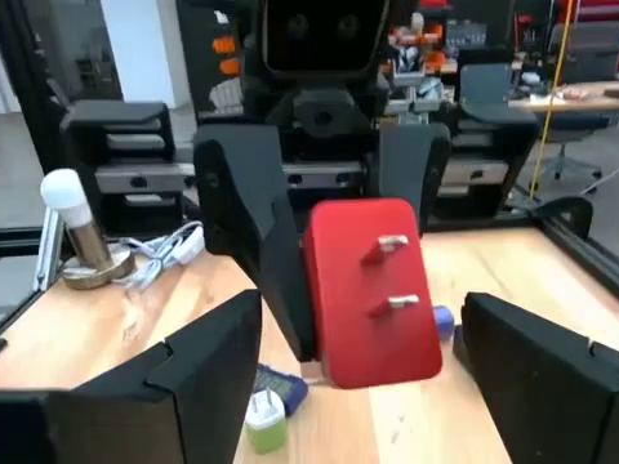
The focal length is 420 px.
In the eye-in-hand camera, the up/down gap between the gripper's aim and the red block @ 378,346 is 4 millimeters down.
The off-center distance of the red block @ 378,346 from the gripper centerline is 4 millimeters right.
